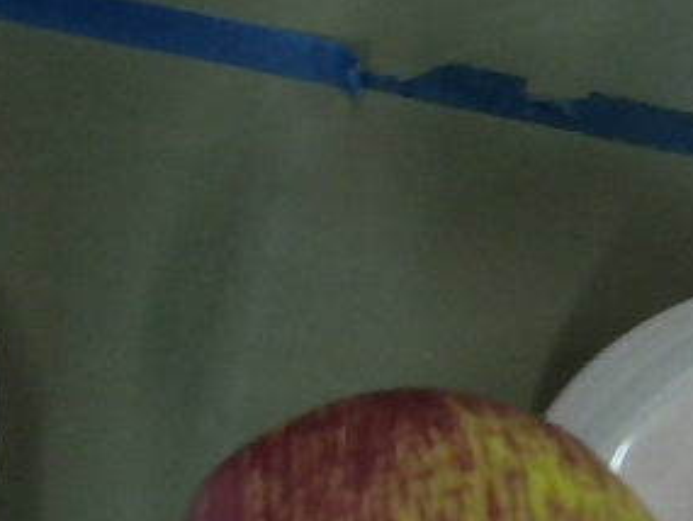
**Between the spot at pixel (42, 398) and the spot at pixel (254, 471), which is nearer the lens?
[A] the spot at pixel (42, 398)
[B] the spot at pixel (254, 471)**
B

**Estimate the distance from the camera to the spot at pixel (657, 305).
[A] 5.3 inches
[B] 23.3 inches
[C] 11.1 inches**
C

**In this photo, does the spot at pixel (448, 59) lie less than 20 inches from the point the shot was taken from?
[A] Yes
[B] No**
A

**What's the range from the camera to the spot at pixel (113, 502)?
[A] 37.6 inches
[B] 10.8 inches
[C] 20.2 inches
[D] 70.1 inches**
B

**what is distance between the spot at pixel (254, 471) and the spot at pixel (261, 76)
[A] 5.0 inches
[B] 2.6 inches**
A

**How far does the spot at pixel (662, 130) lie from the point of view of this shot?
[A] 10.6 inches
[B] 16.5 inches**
A

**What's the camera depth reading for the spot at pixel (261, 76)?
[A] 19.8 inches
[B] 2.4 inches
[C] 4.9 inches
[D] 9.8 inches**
D

